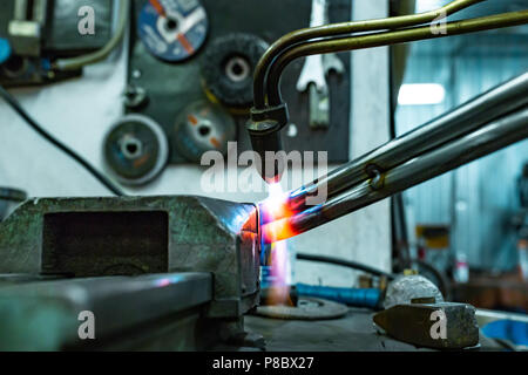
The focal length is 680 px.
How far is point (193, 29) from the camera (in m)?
1.26
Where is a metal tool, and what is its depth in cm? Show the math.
Location: (431, 324)
Endpoints: (373, 318), (478, 328)
Apparent span = sqrt((478 - 373)**2 + (328 - 318)**2) = 105 px
Physical span ~ 10.7 cm
Distance = focal length * physical span / apparent span = 680 * 10.7 / 105 = 69.3 cm
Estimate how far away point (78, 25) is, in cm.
129.2
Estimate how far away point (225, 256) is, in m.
0.64
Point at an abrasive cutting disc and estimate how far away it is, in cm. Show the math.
Location: (135, 150)
Endpoints: (130, 184), (140, 115)
Apparent span = sqrt((140 - 130)**2 + (184 - 115)**2) = 70 px
Physical span ~ 12.8 cm
Distance = focal length * physical span / apparent span = 680 * 12.8 / 70 = 124.3 cm
